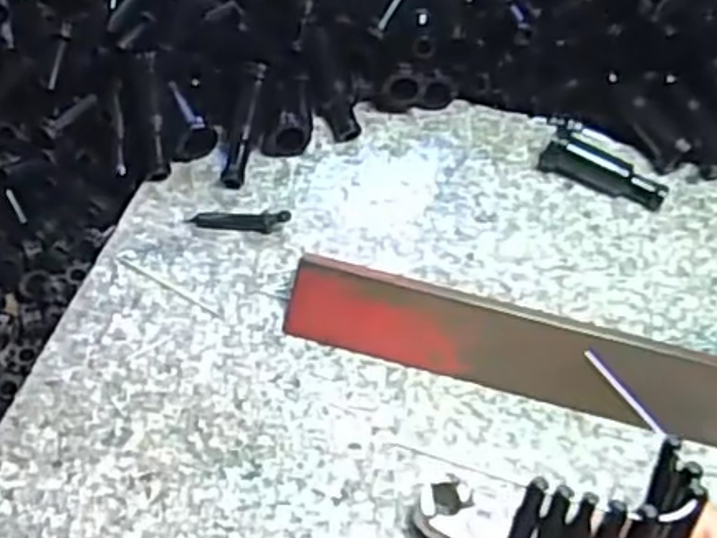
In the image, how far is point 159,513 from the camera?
385 millimetres

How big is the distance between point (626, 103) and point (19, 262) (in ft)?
1.160

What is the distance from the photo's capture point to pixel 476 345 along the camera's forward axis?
17.78 inches

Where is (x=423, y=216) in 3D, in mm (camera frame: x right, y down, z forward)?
(32, -29, 512)

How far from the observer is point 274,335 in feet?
1.474

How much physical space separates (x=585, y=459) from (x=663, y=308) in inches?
4.06

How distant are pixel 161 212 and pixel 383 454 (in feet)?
0.557

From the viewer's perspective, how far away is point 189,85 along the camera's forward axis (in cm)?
51.5

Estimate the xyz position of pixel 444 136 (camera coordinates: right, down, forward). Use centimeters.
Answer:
(4.7, -7.7, 55.5)

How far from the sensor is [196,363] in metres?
0.432

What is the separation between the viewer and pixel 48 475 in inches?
15.21

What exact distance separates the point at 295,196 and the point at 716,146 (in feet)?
0.775

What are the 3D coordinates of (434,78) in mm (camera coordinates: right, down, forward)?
(42, -111, 554)

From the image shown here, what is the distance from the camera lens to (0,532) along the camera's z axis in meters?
0.369

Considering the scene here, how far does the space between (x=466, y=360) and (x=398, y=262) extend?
66 millimetres

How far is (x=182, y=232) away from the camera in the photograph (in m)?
0.479

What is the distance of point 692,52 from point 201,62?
28.4cm

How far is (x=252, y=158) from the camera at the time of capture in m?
0.518
